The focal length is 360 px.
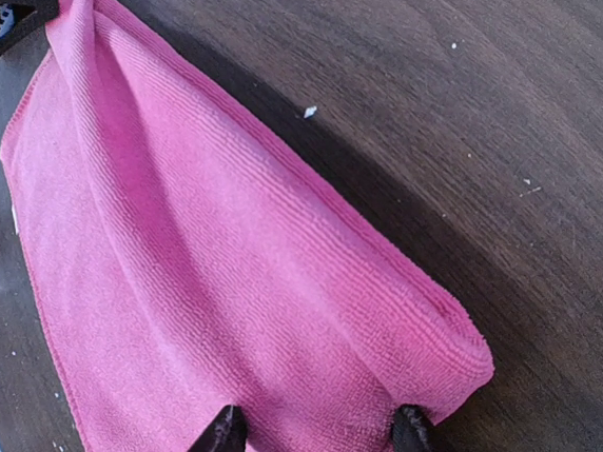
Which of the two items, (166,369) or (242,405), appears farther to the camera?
(166,369)

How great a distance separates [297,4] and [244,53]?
0.096 feet

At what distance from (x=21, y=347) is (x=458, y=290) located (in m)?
0.269

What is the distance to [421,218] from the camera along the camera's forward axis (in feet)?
0.321

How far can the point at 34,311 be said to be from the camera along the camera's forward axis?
0.595 ft

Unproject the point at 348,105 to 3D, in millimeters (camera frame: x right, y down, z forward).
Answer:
(15, -39, 111)

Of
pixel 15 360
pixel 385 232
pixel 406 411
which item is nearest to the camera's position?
pixel 406 411

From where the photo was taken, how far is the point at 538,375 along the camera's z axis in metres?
0.079

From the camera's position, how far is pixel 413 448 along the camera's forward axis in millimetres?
70

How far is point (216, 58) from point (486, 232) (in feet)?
0.401

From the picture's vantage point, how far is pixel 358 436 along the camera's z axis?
0.269 feet

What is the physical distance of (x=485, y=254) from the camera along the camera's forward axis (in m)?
0.089

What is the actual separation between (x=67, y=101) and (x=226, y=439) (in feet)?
0.619

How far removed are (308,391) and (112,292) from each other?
88mm

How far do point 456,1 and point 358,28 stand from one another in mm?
37

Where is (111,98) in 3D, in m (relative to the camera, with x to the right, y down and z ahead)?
(-0.082, -0.055, 0.132)

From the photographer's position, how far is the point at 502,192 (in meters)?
0.089

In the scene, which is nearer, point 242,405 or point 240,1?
point 242,405

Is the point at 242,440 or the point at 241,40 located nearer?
the point at 242,440

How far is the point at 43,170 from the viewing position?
0.164 m

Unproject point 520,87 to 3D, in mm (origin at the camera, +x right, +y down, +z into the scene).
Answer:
(66, -42, 89)

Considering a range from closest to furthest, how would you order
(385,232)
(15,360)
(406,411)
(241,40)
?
1. (406,411)
2. (385,232)
3. (241,40)
4. (15,360)

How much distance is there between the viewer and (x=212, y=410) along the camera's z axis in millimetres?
96
